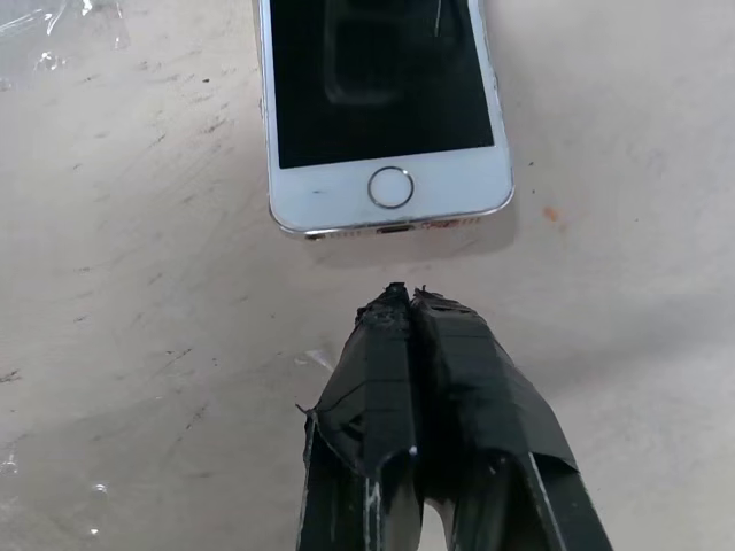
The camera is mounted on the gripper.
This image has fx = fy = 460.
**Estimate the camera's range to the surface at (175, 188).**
~12 centimetres

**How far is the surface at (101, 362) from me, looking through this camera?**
~12 centimetres

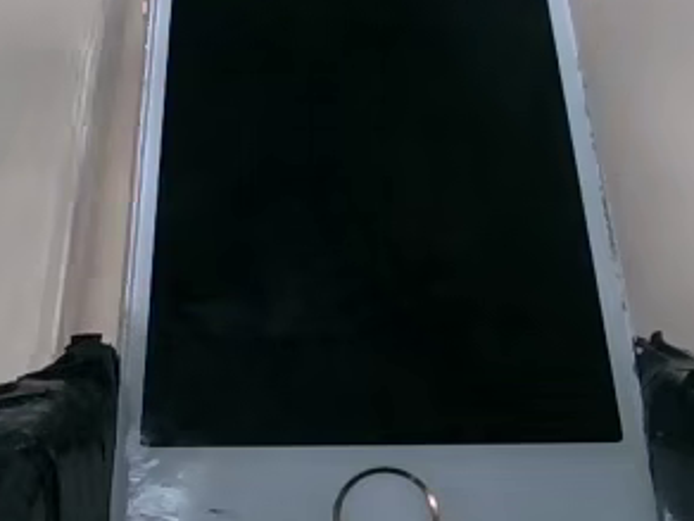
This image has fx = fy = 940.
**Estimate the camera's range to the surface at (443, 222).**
~11 centimetres

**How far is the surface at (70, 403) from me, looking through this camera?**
~8 centimetres

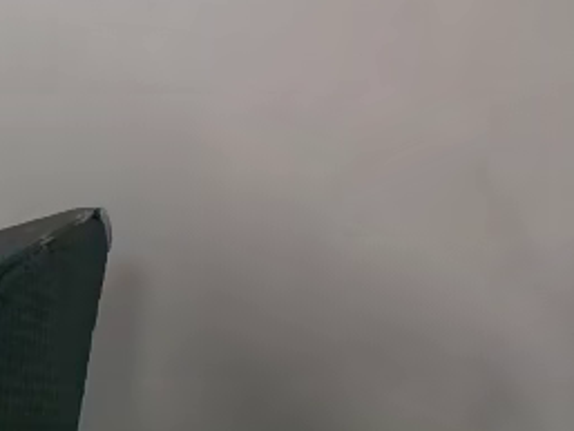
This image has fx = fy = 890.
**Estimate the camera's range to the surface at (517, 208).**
~13 centimetres

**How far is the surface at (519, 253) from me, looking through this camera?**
~12 centimetres

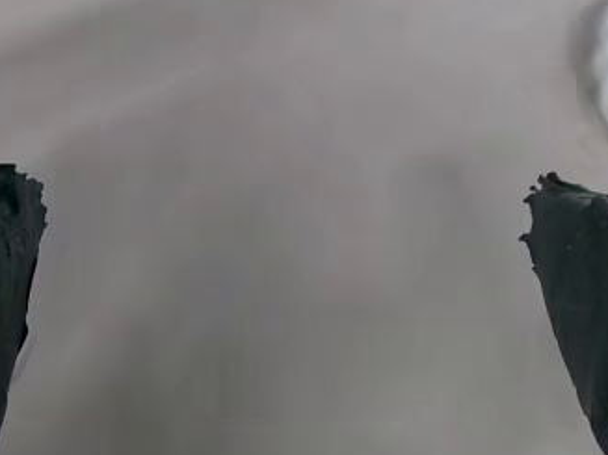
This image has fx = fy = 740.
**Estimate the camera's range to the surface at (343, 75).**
~15 centimetres

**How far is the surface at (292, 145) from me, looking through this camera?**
~14 centimetres

